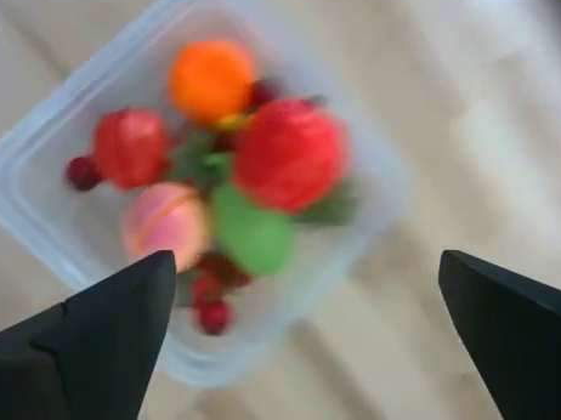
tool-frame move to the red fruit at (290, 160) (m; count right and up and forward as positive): [-0.007, 0.006, 0.093]
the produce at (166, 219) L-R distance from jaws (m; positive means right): -0.077
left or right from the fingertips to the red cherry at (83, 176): left
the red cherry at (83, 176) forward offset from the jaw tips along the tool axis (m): 0.134
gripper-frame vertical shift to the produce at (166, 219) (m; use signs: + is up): -0.033
